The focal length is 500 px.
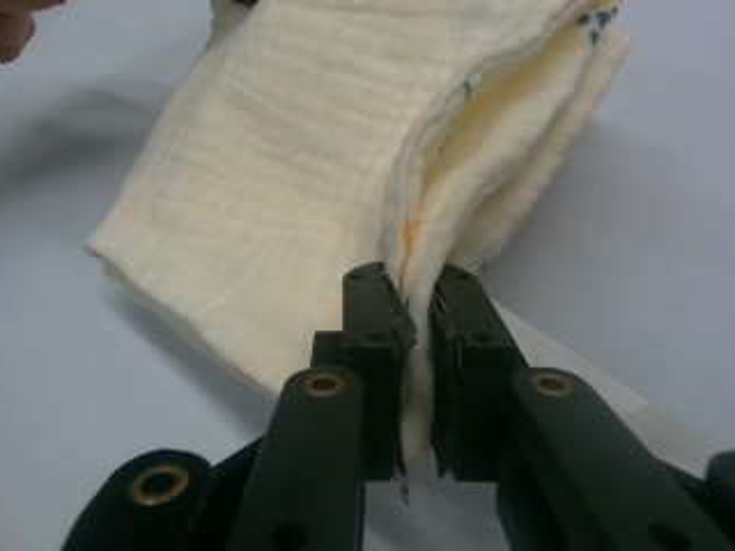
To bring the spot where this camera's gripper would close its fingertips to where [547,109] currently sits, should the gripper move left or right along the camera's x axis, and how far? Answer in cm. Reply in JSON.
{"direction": "right", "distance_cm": 3.2}

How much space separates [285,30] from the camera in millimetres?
154

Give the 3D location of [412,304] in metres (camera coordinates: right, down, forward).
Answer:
(0.008, 0.005, 0.095)

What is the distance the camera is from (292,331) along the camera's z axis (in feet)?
0.40

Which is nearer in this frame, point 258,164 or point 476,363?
point 476,363

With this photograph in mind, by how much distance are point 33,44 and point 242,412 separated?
313mm

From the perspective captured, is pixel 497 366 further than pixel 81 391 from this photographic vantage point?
No

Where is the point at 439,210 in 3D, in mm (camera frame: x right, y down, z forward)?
(15, -14, 103)

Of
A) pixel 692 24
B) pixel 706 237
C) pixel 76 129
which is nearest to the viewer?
pixel 706 237

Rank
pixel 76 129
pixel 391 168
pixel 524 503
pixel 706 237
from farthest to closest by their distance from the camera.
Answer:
pixel 76 129, pixel 706 237, pixel 391 168, pixel 524 503

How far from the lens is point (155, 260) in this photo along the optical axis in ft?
0.52

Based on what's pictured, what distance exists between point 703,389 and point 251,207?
132 mm

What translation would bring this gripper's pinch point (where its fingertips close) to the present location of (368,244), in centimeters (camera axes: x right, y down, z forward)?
(-0.7, -1.4, 0.8)

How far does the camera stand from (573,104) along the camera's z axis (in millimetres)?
126

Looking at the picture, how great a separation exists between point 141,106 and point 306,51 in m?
0.15

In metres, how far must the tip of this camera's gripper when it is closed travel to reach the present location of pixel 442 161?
0.03

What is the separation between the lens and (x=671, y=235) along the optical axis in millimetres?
150

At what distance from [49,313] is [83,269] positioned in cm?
2.1

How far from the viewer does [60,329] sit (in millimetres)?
187

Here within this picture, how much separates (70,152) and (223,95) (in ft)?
0.43

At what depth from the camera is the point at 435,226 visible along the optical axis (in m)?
0.10

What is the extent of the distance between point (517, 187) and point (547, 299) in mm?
41

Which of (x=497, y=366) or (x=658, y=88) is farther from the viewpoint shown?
(x=658, y=88)

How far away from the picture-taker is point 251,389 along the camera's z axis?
15.6cm

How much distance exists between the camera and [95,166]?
0.775 feet

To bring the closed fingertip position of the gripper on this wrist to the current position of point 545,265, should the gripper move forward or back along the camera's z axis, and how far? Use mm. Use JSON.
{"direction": "forward", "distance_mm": 42}

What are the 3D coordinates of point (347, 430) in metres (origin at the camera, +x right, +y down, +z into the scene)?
(-0.002, 0.019, 0.061)
